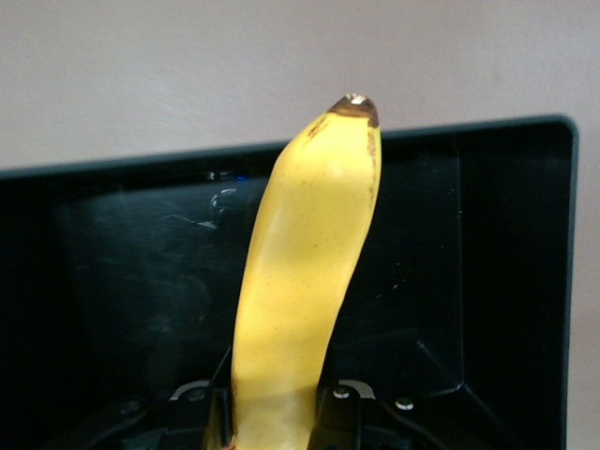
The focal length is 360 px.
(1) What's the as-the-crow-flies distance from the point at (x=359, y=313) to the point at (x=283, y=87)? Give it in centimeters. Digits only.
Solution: 18.4
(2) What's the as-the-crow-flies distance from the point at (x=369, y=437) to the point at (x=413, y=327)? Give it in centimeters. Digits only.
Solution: 21.5
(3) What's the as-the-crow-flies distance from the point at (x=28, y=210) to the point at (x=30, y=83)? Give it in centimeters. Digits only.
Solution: 8.3
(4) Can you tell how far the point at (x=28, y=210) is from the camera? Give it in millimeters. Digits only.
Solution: 229
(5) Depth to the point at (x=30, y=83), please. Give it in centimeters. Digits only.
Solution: 23.6
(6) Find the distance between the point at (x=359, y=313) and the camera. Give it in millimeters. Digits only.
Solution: 296
